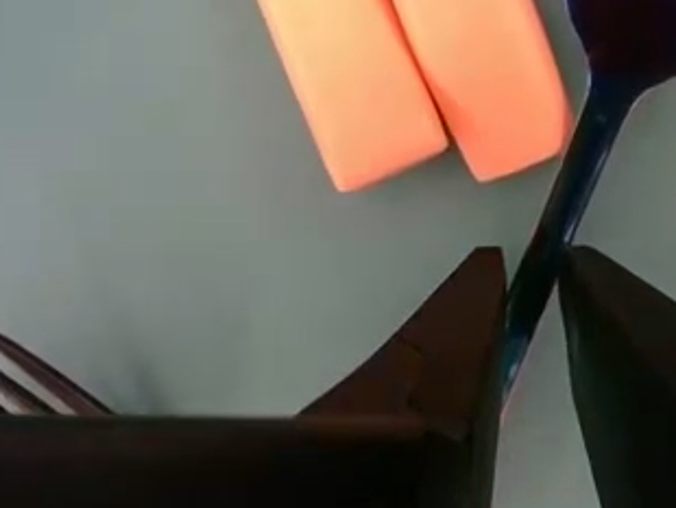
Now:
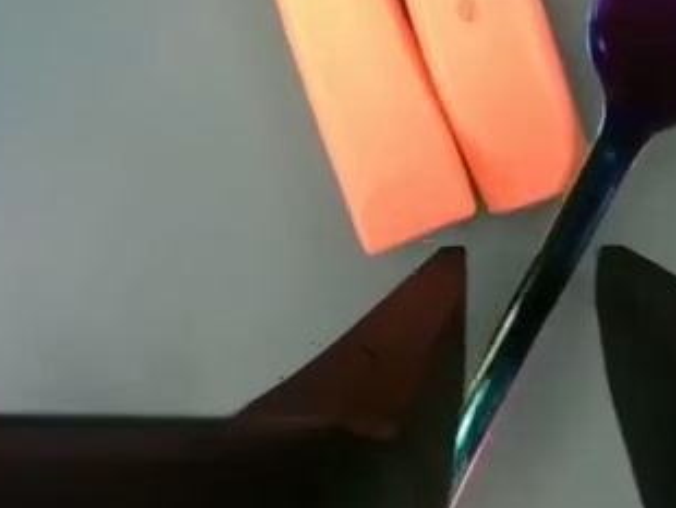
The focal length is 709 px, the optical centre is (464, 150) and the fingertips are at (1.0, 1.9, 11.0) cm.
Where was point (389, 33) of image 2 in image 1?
[365, 1]
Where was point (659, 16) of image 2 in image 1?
out of view
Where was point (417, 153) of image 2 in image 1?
[389, 101]
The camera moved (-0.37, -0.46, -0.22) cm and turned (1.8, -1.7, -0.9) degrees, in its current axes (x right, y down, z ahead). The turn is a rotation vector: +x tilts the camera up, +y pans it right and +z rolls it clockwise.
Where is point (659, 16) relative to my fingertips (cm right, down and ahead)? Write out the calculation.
In image 1: out of view, so can't triangulate
Depth ≈ 10.0 cm
Right of the camera = (x − centre x) × depth ÷ focal length = (659 − 464) × 10.0 ÷ 709 = 2.8 cm
Down from the camera = (y − centre y) × depth ÷ focal length = (16 − 150) × 10.0 ÷ 709 = -1.9 cm
Offset = (right, down, depth) − fingertips = (2.8, -1.9, 10.0) − (1.0, 1.9, 11.0) = (1.8, -3.8, -1.0) cm
Is that point where the fingertips would close? no
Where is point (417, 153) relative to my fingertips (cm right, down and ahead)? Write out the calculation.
In image 1: (389, 101)
Lens distortion: small
Corrected for the turn = (389, 101) rotated by (-1.8, 1.7, 0.9) degrees = (411, 122)
Disparity in y = 122 − 153 = -31 px
Pixels from centre = 122 − 150 = -28 px
Depth = (focal length × move down − pixels from centre × move ahead) ÷ disparity = (709 × (-0.46) − (-28) × (-0.22)) ÷ (-31) = (-326.14 − 6.16) ÷ (-31) = -332.3 ÷ (-31) = 10.7 cm
Right of the camera = (x − centre x) × depth ÷ focal length = (417 − 464) × 10.7 ÷ 709 = -0.7 cm
Down from the camera = (y − centre y) × depth ÷ focal length = (153 − 150) × 10.7 ÷ 709 = 0.0 cm
Offset = (right, down, depth) − fingertips = (-0.7, 0.0, 10.7) − (1.0, 1.9, 11.0) = (-1.7, -1.9, -0.3) cm
Is that point where the fingertips would close? no
